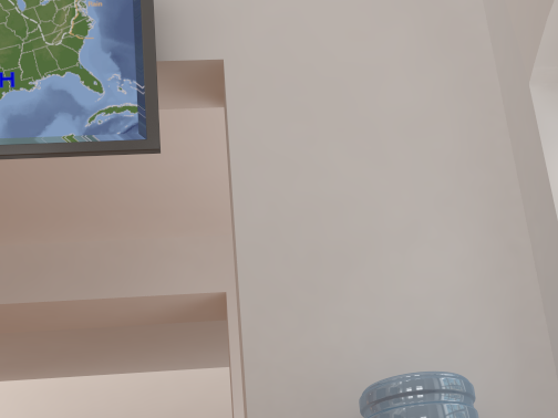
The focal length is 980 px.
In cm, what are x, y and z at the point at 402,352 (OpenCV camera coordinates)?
(44, 51, 349)

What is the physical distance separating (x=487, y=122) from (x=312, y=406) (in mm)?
1389

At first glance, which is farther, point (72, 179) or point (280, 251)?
point (72, 179)

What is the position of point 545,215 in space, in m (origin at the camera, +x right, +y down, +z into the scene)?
(0.97, 0.02, 3.54)

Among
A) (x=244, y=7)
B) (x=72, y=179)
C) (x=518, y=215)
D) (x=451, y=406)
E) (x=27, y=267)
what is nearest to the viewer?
(x=451, y=406)

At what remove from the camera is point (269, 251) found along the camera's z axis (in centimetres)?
365

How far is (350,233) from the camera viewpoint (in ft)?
12.1

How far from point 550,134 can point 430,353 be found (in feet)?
3.00

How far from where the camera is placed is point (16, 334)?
768cm

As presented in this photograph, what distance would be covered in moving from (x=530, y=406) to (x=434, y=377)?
0.62m

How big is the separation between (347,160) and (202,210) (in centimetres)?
235

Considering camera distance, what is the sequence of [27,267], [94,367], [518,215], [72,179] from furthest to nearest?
[94,367] → [27,267] → [72,179] → [518,215]

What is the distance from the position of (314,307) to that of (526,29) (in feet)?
4.29

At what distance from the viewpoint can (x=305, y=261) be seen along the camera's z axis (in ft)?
11.9

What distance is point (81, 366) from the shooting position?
8481 mm

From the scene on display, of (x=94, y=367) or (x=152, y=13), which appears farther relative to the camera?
(x=94, y=367)

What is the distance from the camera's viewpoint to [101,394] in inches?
389

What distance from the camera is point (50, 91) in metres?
3.78

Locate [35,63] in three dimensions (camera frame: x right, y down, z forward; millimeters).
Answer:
(-917, -547, 3800)

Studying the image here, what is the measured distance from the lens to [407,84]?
4020 mm

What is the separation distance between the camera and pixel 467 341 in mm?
3517

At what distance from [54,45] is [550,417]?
7.55 ft

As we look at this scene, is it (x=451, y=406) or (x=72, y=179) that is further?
(x=72, y=179)
